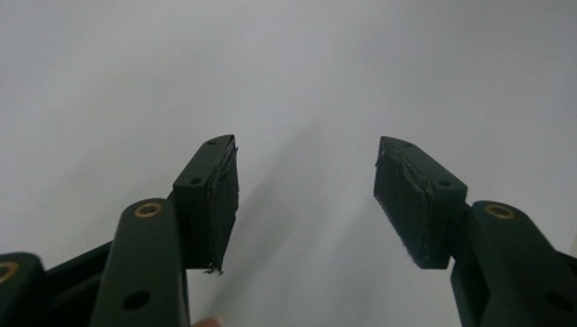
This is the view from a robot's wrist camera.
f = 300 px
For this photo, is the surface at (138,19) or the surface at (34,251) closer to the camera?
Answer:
the surface at (34,251)
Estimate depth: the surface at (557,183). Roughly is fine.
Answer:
163 millimeters
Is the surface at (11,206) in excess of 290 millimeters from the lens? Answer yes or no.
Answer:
no
